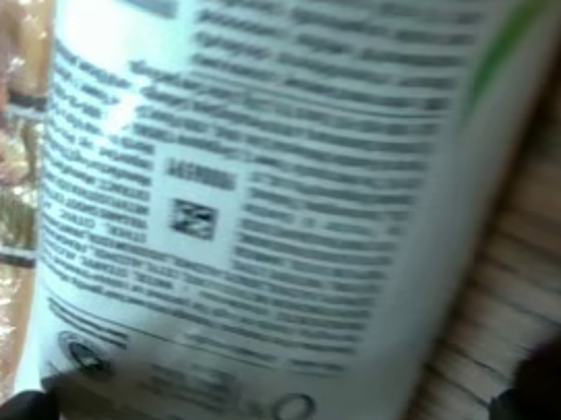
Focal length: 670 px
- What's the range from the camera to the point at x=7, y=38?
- 9.6 centimeters.
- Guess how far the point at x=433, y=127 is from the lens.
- 6.2 centimeters.
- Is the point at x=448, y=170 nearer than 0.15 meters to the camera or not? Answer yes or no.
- Yes.
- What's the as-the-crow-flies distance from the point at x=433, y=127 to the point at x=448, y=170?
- 0.6 centimeters.
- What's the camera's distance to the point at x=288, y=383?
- 8.1 centimeters.
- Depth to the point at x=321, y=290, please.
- 7.2 centimeters.
